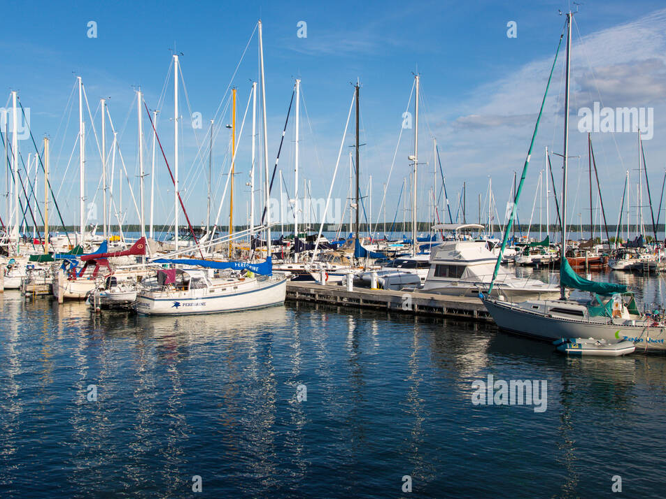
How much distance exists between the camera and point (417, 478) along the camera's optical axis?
13023 mm

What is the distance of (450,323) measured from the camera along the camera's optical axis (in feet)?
114

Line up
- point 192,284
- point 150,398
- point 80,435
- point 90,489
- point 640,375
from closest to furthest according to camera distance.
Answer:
point 90,489
point 80,435
point 150,398
point 640,375
point 192,284

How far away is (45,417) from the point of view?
16623mm

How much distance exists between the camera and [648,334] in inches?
978

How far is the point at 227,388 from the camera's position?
20.0 meters

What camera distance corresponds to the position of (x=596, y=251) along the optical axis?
7918 centimetres

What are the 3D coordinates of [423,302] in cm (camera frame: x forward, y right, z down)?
(3762, 610, 362)

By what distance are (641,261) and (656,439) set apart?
6404cm

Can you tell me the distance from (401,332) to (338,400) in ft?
46.1

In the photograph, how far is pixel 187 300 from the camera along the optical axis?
115 feet

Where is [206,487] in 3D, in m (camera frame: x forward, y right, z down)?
(12.33, -2.87, 5.39)

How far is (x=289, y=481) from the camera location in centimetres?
1267

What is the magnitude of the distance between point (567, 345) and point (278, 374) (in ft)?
42.8

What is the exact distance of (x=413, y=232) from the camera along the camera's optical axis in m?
52.7

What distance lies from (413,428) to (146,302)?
23497 mm

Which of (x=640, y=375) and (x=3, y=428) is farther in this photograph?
(x=640, y=375)

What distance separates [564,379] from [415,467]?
10.7 meters

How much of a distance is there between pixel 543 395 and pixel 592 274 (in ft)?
182

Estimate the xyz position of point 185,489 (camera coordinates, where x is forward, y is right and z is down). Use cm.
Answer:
(1216, -332, 538)

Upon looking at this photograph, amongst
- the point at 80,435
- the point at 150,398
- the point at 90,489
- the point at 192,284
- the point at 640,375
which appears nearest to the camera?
the point at 90,489

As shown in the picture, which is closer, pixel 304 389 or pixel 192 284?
pixel 304 389
